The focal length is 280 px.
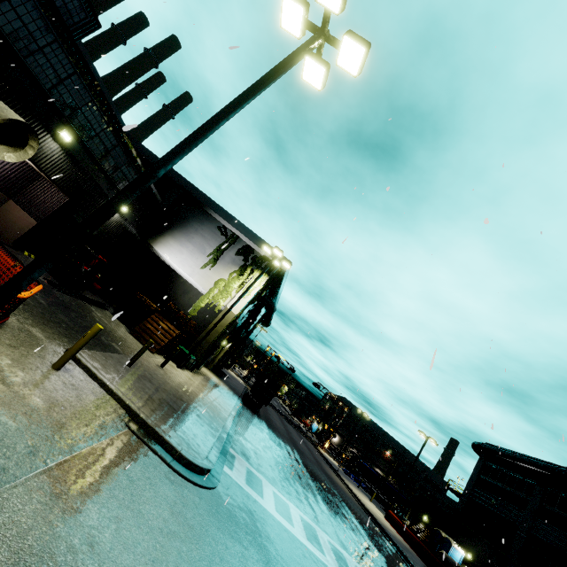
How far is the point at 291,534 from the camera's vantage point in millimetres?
9133

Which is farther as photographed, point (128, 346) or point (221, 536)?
point (128, 346)

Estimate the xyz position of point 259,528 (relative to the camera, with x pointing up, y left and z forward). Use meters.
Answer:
(-6.77, 0.67, 7.84)

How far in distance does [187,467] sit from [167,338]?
35.7 ft

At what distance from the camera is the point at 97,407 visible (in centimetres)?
676

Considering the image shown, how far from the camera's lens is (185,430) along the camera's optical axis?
9.30 meters

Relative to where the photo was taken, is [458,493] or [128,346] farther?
[458,493]

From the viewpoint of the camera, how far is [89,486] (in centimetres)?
469

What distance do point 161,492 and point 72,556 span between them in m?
2.68

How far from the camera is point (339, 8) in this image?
611 centimetres

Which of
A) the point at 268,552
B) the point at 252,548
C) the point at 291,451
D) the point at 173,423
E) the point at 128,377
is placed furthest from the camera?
the point at 291,451

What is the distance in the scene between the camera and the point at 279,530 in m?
8.73

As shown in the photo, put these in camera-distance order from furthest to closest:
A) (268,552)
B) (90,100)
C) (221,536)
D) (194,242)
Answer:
(194,242) > (90,100) > (268,552) > (221,536)

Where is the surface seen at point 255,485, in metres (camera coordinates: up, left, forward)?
(-7.55, 1.05, 10.62)

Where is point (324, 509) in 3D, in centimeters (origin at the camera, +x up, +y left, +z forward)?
(-1217, -221, 1524)

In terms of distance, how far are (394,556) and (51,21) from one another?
31870 millimetres

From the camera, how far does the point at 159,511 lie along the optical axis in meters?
5.41

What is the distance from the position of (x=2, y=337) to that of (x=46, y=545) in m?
4.88

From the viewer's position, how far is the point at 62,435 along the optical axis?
509 cm

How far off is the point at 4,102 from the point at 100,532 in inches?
553

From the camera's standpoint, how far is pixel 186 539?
532cm

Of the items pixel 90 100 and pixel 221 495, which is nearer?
pixel 221 495

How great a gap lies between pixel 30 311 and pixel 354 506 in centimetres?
2764
